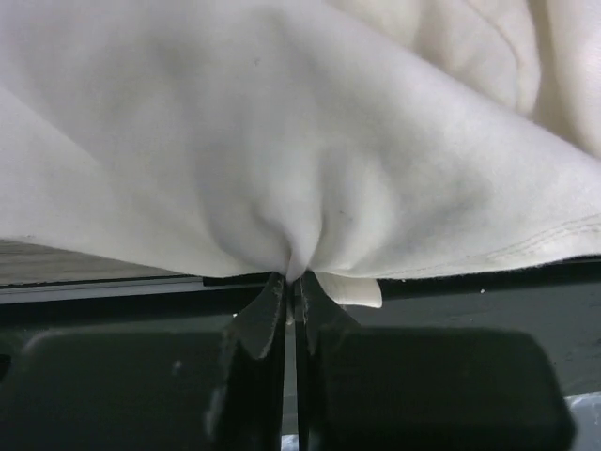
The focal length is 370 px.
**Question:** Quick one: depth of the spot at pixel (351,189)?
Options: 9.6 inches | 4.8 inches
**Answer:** 4.8 inches

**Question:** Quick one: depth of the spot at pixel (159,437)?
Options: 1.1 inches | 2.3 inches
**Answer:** 1.1 inches

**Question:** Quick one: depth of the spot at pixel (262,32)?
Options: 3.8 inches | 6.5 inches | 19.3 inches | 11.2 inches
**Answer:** 3.8 inches

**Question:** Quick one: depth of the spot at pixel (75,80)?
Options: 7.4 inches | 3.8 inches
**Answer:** 3.8 inches

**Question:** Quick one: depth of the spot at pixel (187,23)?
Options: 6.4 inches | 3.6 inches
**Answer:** 3.6 inches

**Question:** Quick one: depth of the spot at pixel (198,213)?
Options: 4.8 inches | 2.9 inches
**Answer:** 4.8 inches

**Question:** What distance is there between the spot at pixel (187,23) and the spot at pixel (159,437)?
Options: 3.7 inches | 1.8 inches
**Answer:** 3.7 inches

